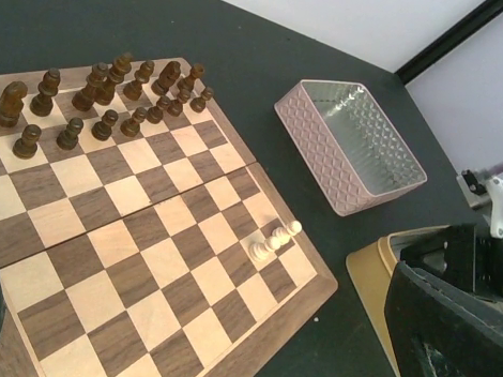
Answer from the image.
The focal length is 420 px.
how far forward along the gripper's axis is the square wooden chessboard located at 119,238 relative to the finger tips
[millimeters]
Looks like 169 millimeters.

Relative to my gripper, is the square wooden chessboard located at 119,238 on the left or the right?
Hmm, left.

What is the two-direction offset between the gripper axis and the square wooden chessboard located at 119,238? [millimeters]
It's 56 millimeters left and 119 millimeters down.

